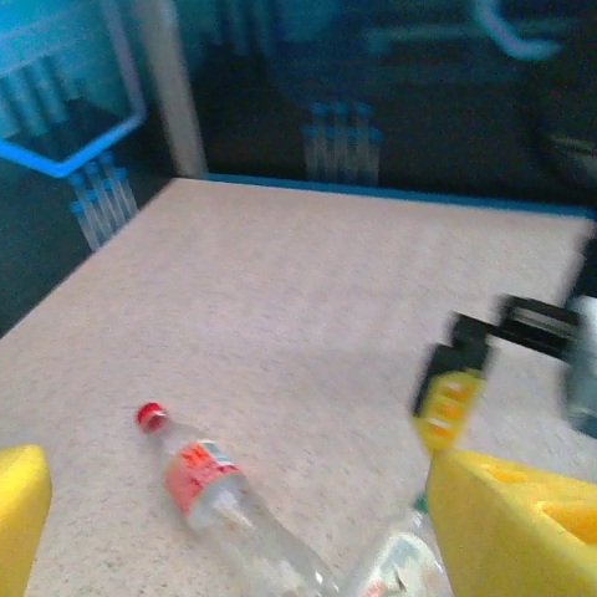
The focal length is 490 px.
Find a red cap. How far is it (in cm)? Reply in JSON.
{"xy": [149, 416], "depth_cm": 48.4}
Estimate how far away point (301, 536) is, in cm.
41.0
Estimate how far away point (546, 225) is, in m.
0.66
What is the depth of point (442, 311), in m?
0.58
